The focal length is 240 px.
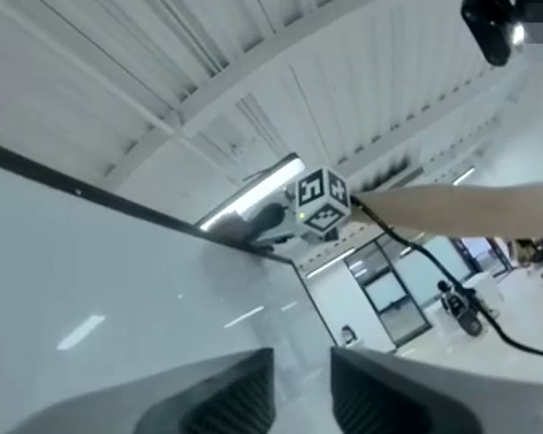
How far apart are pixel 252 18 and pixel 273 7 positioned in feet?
0.414

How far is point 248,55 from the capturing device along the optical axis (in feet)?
4.222

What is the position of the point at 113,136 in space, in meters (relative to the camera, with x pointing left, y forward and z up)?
(0.932, 1.299, 0.482)

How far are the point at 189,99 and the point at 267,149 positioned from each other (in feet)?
2.436

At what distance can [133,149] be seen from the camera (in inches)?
56.30

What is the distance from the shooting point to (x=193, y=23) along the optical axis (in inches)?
39.63

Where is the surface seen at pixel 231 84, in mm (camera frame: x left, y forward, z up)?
(229, 1292, 746)

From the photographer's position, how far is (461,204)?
31.5 cm

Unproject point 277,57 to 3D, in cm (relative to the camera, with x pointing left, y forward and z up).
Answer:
(-2.0, 126.6, 91.4)

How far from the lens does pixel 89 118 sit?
1.141m

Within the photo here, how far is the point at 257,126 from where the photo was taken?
5.493 ft

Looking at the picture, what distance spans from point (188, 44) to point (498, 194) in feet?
4.585

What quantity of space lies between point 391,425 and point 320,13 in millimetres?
1700

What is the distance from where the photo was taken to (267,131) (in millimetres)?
1751

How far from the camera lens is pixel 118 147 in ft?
4.509

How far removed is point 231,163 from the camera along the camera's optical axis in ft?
6.201

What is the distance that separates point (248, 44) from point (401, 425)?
5.141ft
